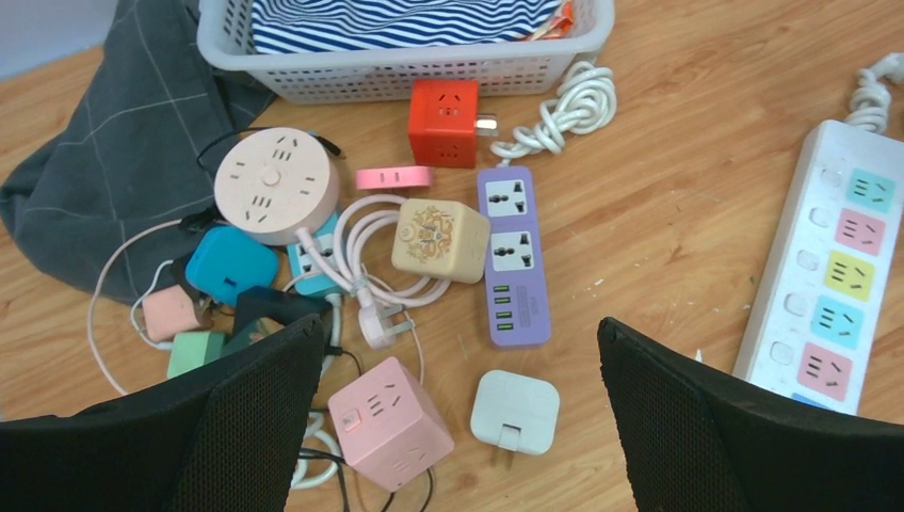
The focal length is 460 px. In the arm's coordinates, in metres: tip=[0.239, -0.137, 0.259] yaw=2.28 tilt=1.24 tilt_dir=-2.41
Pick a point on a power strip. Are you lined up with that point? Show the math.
Power strip: at (516, 274)
Going straight down, the gripper lands at: (478, 390)
Error right in the picture: about 0.031 m
Error up in the picture: about 0.090 m
Picture right, in the arm's axes = (cos(yaw), sin(yaw)) = (cos(2.28), sin(2.28)) = (-0.651, 0.759)
Picture up, in the arm's axes = (-sin(yaw), cos(yaw)) = (-0.759, -0.651)
Move = error right * picture right + error up * picture up = 0.031 * (-0.651, 0.759) + 0.090 * (-0.759, -0.651) = (-0.088, -0.035) m
Target = tip + move = (0.239, -0.137) + (-0.088, -0.035) = (0.151, -0.172) m
Length of the move = sqrt((-0.088)^2 + (-0.035)^2) = 0.095 m
Lined up (within 0.02 m)? 0.095 >= 0.02, so no
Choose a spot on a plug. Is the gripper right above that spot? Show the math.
Plug: at (447, 125)
Going straight down, the gripper lands at: (478, 390)
Error right in the picture: about -0.026 m
Error up in the picture: about 0.214 m
Picture right, in the arm's axes = (cos(yaw), sin(yaw)) = (cos(2.28), sin(2.28)) = (-0.651, 0.759)
Picture up, in the arm's axes = (-sin(yaw), cos(yaw)) = (-0.759, -0.651)
Move = error right * picture right + error up * picture up = -0.026 * (-0.651, 0.759) + 0.214 * (-0.759, -0.651) = (-0.145, -0.159) m
Target = tip + move = (0.239, -0.137) + (-0.145, -0.159) = (0.094, -0.296) m
Length of the move = sqrt((-0.145)^2 + (-0.159)^2) = 0.215 m
Lined up (within 0.02 m)? 0.215 >= 0.02, so no
